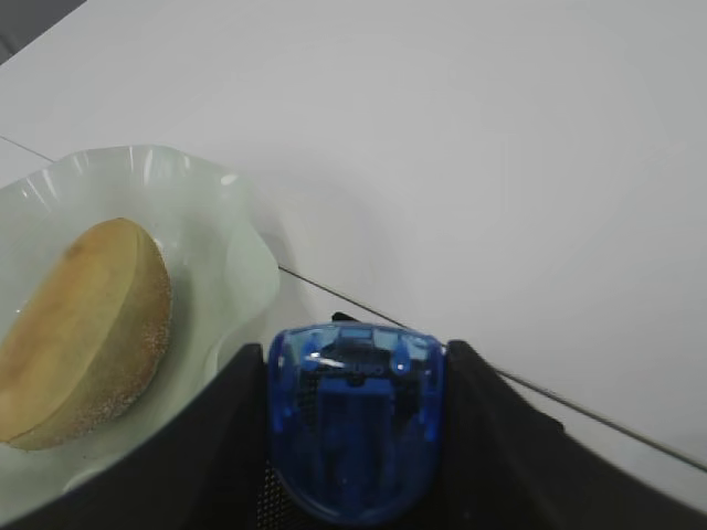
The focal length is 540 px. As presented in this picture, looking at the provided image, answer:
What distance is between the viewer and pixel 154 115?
1.511 ft

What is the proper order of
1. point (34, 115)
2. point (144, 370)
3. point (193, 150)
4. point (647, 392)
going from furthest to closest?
point (34, 115) > point (193, 150) > point (144, 370) > point (647, 392)

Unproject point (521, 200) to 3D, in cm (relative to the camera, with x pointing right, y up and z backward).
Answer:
(9.9, 2.6, -32.4)

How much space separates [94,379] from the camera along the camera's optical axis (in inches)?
9.75

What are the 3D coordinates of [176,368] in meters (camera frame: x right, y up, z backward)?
(-0.099, -0.068, -0.299)

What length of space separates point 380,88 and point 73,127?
27.0cm

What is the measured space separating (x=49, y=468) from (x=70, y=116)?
330 mm

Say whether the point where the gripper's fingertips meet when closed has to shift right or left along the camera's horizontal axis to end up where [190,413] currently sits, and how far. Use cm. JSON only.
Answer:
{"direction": "left", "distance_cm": 2.5}

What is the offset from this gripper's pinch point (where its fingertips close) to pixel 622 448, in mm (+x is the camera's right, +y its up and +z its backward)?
(112, -60, -107)

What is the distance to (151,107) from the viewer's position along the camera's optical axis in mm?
468

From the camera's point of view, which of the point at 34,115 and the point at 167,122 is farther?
the point at 34,115

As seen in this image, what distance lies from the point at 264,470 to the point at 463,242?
0.226 m

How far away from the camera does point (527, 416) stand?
0.086 meters

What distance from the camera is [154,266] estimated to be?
0.294m

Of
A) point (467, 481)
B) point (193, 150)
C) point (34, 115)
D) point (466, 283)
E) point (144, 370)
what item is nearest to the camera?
point (467, 481)

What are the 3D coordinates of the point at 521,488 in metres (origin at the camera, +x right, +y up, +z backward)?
(0.020, -0.030, -0.067)

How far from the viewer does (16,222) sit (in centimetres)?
33.7

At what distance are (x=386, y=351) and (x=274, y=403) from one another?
25 mm

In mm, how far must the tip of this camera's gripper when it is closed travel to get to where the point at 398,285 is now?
186

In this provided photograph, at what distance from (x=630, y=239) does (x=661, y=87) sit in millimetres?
132

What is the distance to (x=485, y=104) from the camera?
38.4 centimetres

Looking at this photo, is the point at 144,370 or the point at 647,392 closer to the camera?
the point at 647,392

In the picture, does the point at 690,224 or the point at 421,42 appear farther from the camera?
the point at 421,42

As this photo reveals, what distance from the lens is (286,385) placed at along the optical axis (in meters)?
0.110

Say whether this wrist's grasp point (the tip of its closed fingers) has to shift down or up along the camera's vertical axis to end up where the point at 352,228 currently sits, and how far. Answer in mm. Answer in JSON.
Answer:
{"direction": "up", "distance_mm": 35}

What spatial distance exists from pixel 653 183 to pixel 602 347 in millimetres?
113

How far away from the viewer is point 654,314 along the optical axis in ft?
0.861
